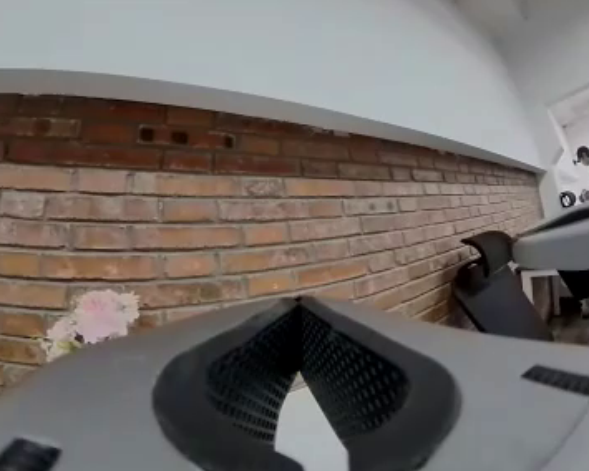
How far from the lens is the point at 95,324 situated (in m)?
0.324

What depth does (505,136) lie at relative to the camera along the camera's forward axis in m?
1.235

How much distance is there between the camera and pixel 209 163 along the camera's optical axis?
0.563 metres

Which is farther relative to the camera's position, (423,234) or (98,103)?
(423,234)

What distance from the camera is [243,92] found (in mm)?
462

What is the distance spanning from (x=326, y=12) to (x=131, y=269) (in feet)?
3.063

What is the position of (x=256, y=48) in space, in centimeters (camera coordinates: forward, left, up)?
(48.0, 9.6, 44.0)

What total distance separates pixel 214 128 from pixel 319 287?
0.494 m

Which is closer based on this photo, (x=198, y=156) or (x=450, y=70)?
(x=198, y=156)

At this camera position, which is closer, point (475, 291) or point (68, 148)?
point (68, 148)

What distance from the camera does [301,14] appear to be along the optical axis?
557mm

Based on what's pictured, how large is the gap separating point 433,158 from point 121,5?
124.0 cm

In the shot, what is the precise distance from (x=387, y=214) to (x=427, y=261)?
0.856ft

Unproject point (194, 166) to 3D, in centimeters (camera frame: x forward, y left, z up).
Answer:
(54.6, 23.6, 15.4)

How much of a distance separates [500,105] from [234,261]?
2.035 metres

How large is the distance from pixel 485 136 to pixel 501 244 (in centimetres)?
60.5

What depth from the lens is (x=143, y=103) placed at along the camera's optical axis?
1.599 feet

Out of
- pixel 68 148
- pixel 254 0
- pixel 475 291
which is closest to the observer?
pixel 68 148

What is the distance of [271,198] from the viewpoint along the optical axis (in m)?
0.631

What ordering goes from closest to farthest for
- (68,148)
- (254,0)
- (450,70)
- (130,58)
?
(130,58) → (68,148) → (254,0) → (450,70)

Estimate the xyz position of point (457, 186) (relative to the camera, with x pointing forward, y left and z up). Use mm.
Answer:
(1069, -791, 203)

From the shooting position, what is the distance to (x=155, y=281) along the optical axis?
0.496 metres

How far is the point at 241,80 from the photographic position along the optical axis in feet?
1.512
